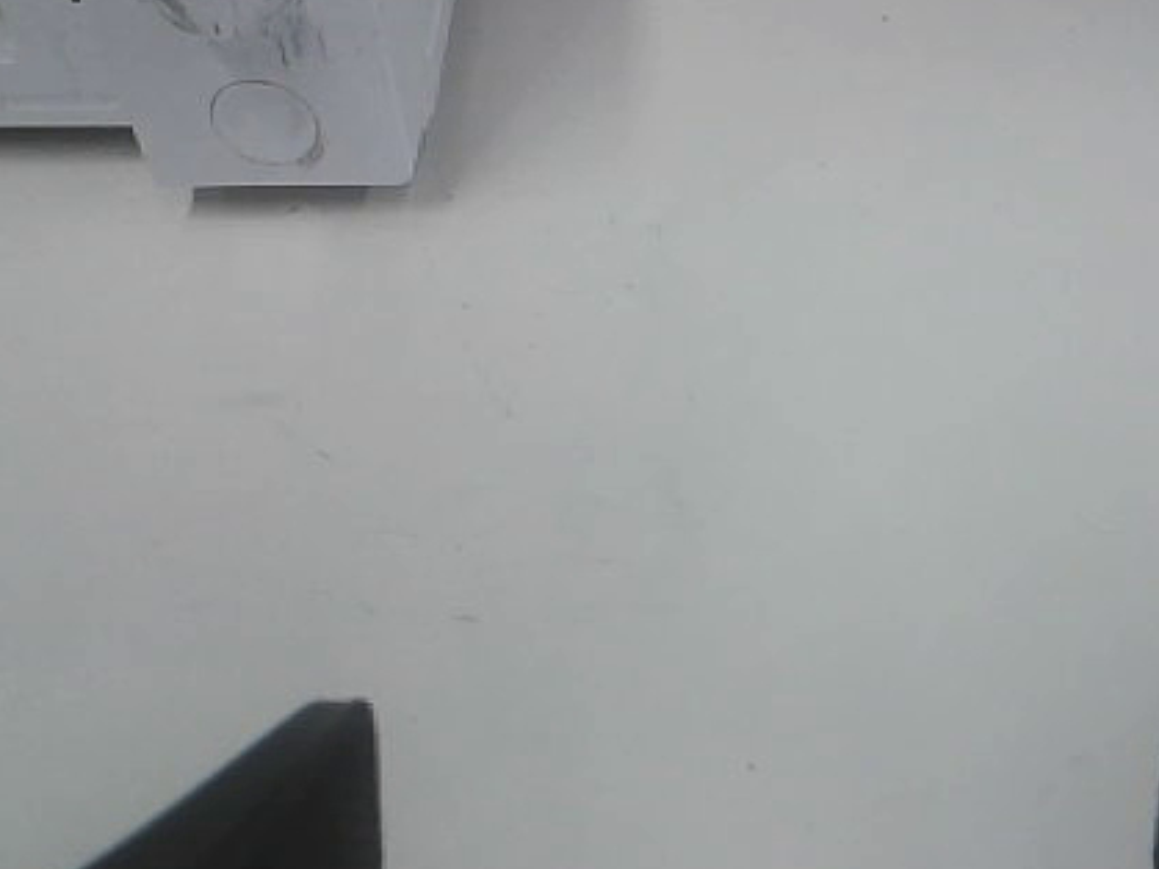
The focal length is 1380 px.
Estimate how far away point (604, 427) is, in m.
0.46
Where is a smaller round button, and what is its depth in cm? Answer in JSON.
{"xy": [264, 117], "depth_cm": 48.1}
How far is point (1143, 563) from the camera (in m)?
0.43
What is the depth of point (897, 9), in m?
0.62
